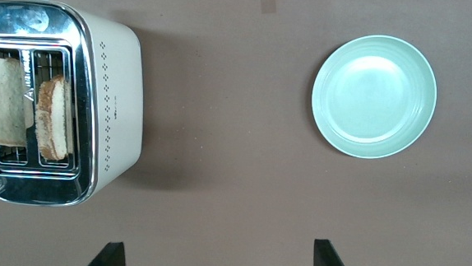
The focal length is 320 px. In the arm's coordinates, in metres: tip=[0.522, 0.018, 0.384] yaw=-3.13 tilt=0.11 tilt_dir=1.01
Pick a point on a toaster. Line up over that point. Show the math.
Toaster: pixel (55, 39)
Where the gripper would land: (249, 122)
Gap right in the image ≈ -0.212 m
Gap up in the image ≈ 0.127 m
Image right, in the arm's axes = (cos(yaw), sin(yaw)) = (cos(-3.13), sin(-3.13)) = (-1.000, -0.012)
Image up, in the arm's axes = (-sin(yaw), cos(yaw)) = (0.012, -1.000)
Move = gap right × image right + gap up × image up = -0.212 × (-1.000, -0.012) + 0.127 × (0.012, -1.000) = (0.214, -0.124) m
New position = tip + move = (0.522, 0.018) + (0.214, -0.124) = (0.736, -0.106) m
Distance to move = √(0.214² + (-0.124)²) = 0.247 m
Lined up before the move (within 0.02 m)? 0.247 ≥ 0.02, so no
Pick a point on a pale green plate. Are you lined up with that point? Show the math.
Pale green plate: pixel (375, 86)
Where the gripper would land: (249, 122)
Gap right in the image ≈ 0.209 m
Gap up in the image ≈ 0.057 m
Image right, in the arm's axes = (cos(yaw), sin(yaw)) = (cos(-3.13), sin(-3.13)) = (-1.000, -0.012)
Image up, in the arm's axes = (-sin(yaw), cos(yaw)) = (0.012, -1.000)
Move = gap right × image right + gap up × image up = 0.209 × (-1.000, -0.012) + 0.057 × (0.012, -1.000) = (-0.208, -0.060) m
New position = tip + move = (0.522, 0.018) + (-0.208, -0.060) = (0.314, -0.042) m
Distance to move = √((-0.208)² + (-0.060)²) = 0.216 m
Lined up (within 0.02 m)? 0.216 ≥ 0.02, so no
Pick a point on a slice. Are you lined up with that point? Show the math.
Slice: pixel (1, 119)
Where the gripper would land: (249, 122)
Gap right in the image ≈ -0.282 m
Gap up in the image ≈ 0.038 m
Image right, in the arm's axes = (cos(yaw), sin(yaw)) = (cos(-3.13), sin(-3.13)) = (-1.000, -0.012)
Image up, in the arm's axes = (-sin(yaw), cos(yaw)) = (0.012, -1.000)
Move = gap right × image right + gap up × image up = -0.282 × (-1.000, -0.012) + 0.038 × (0.012, -1.000) = (0.282, -0.035) m
New position = tip + move = (0.522, 0.018) + (0.282, -0.035) = (0.804, -0.017) m
Distance to move = √(0.282² + (-0.035)²) = 0.284 m
Lined up (within 0.02 m)? 0.284 ≥ 0.02, so no
